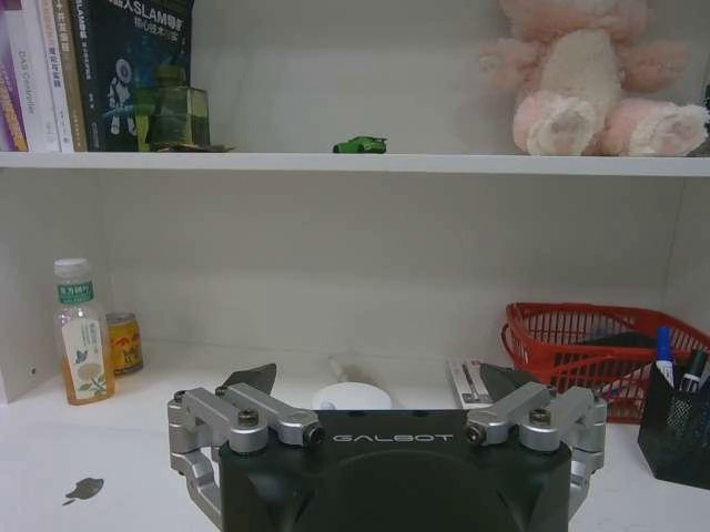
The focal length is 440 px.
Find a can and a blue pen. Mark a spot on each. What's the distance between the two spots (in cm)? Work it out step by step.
Can: at (123, 343), depth ≈ 67.9 cm
Blue pen: at (665, 345), depth ≈ 51.0 cm
Offset across the image ≈ 72.8 cm
Depth offset = 67.9 - 51.0 = 16.9 cm
Total distance = √(offset across the image² + depth offset²) = √(72.8² + 16.9²) = 74.7 cm
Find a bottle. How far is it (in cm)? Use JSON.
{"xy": [81, 345], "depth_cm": 59.2}
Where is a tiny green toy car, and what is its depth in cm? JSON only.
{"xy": [361, 145], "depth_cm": 56.3}
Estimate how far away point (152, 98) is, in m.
0.599
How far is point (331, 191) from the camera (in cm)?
71.6
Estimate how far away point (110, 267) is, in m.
0.807
